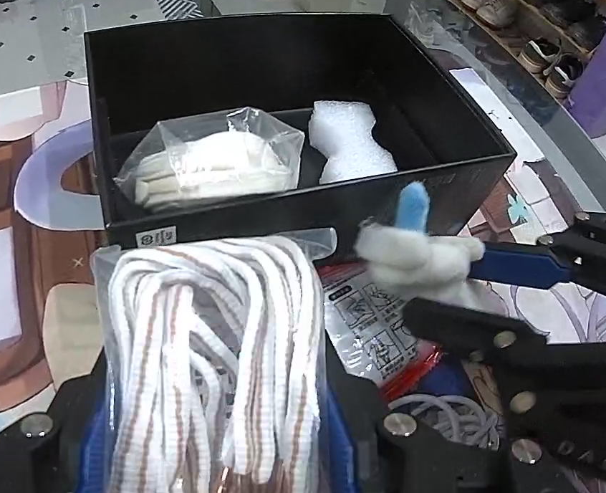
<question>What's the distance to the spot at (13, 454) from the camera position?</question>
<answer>0.060 meters</answer>
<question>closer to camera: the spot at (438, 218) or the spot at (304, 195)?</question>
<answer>the spot at (304, 195)</answer>
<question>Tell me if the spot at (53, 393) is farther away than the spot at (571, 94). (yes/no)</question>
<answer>no</answer>
